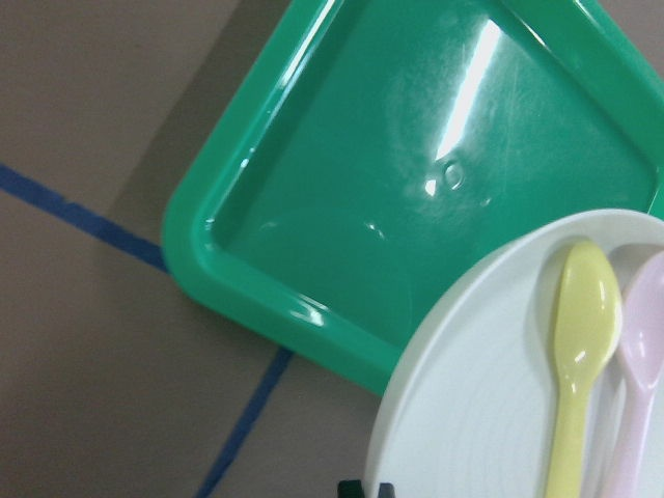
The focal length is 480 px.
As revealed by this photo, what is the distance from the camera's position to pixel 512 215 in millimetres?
307

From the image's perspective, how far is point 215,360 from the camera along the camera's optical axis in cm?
24.7

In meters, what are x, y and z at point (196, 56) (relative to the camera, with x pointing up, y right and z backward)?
(0.094, -0.065, -0.232)

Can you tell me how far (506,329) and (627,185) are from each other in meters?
0.24

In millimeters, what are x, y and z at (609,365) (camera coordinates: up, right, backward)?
(-46, 111, -192)

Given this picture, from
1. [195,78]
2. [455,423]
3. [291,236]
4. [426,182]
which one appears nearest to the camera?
[455,423]

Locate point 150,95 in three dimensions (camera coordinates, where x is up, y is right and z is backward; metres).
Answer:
(0.073, -0.085, -0.226)

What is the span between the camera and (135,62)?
222mm

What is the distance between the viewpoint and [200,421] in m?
0.25

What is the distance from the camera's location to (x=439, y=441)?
6.45 inches

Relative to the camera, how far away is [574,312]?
0.588 feet

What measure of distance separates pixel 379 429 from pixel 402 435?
1.0cm

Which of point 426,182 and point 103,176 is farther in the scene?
point 426,182

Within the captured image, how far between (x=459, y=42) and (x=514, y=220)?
0.11m

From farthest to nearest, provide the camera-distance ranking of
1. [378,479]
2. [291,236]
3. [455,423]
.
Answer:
[291,236], [455,423], [378,479]

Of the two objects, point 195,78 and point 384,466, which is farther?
point 195,78

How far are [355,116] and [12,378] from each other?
20.9cm

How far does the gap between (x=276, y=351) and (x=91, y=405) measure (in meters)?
0.09

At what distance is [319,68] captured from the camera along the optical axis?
254 mm

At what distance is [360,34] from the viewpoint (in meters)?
0.26

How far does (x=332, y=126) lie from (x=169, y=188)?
0.09 meters

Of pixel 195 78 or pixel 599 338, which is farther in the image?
pixel 195 78

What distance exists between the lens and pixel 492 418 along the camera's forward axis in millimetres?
173
